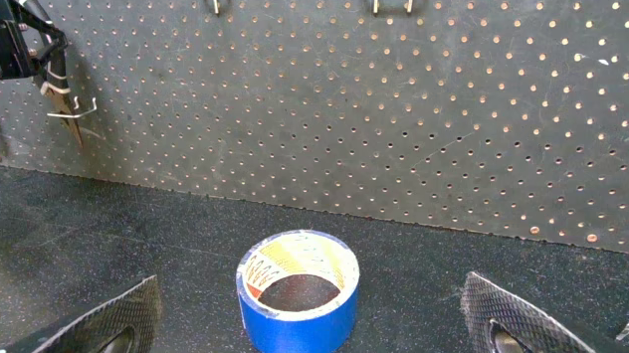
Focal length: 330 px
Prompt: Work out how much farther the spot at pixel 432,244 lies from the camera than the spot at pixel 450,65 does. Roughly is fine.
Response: The spot at pixel 432,244 sits 2 inches further back.

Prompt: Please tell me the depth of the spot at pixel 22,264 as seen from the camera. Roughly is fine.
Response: I'd say 12 inches.

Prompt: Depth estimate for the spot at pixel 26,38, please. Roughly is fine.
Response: Close to 15 inches.

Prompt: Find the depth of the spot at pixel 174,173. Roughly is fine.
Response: 16 inches.

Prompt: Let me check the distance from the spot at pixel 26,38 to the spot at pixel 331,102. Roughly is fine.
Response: I get 15 inches.

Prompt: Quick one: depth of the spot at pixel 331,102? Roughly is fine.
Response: Estimated at 13 inches.

